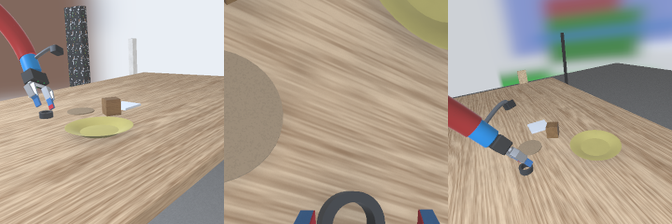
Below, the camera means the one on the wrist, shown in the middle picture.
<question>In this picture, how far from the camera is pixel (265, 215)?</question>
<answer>18.8 centimeters</answer>
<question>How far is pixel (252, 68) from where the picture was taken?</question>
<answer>21.2 centimeters</answer>
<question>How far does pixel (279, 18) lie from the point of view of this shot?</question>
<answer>23.3 centimeters</answer>
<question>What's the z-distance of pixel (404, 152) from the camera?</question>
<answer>22.7 centimeters</answer>
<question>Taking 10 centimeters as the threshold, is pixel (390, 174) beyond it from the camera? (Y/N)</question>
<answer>Y</answer>
